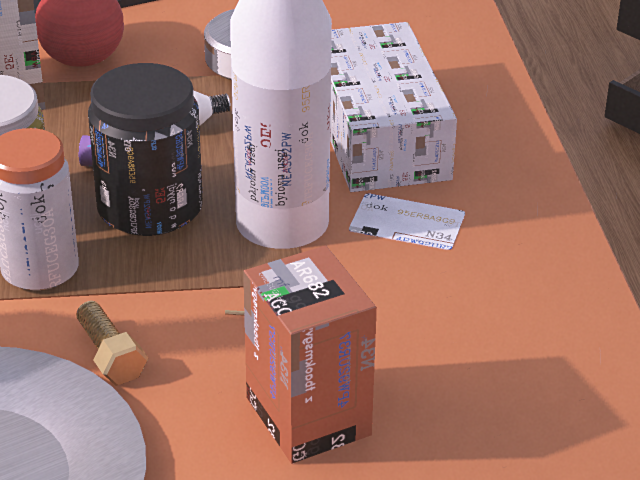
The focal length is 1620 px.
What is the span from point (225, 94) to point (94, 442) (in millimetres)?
421

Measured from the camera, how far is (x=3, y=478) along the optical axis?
109.4 cm

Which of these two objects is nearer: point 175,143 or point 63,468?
point 63,468

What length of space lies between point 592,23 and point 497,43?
164.8 cm

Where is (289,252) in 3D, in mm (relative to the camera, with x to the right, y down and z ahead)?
(-24, 10, 1295)

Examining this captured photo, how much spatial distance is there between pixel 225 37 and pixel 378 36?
0.147 m

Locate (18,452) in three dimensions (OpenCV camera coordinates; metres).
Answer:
(-0.207, 0.146, 1.114)

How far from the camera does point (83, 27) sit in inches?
57.67

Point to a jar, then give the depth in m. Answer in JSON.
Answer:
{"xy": [35, 211], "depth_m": 1.202}

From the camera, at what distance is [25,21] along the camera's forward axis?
1395 mm

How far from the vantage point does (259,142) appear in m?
1.240

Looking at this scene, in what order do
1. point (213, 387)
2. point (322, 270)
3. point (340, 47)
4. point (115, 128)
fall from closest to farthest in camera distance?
point (322, 270)
point (213, 387)
point (115, 128)
point (340, 47)

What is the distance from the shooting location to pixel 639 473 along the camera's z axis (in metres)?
1.109

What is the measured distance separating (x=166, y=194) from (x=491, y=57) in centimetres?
40.3

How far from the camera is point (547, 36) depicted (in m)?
3.106

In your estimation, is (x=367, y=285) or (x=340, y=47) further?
(x=340, y=47)

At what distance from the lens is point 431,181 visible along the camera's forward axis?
4.502 feet

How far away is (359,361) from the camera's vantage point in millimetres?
1085
